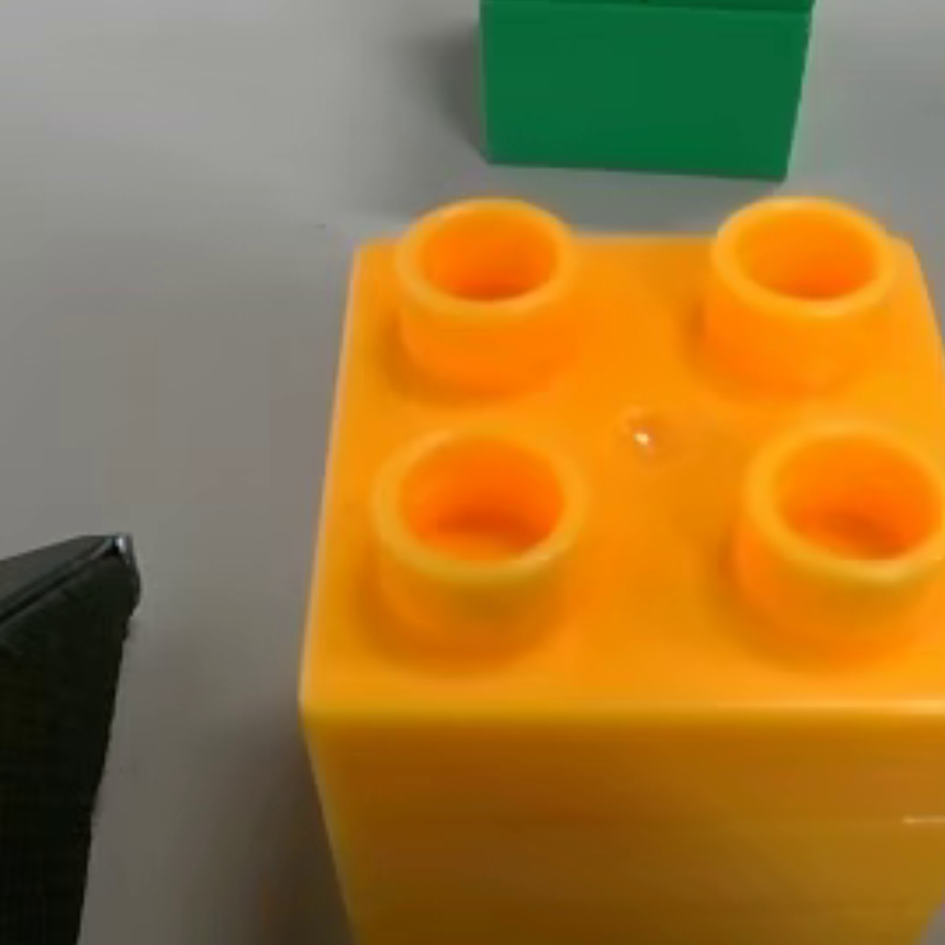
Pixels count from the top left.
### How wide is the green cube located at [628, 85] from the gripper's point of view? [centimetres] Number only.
1.7

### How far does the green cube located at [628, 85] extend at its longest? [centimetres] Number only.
3.0

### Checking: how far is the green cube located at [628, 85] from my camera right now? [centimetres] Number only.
13.4

